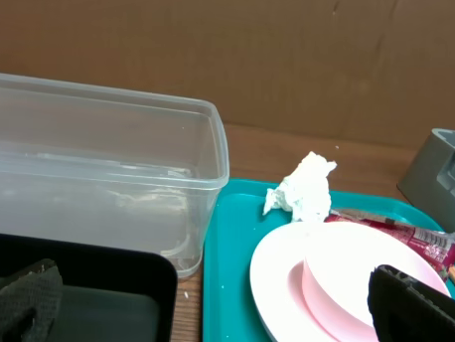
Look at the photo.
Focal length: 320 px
Input: Robot, how far forward along the gripper's pointing direction is the tub at (x=58, y=173) from your fingertips (cm)?
Output: 13.5
Input: Does aligning the hand with the tub at (x=58, y=173) involve moving right?
Output: No
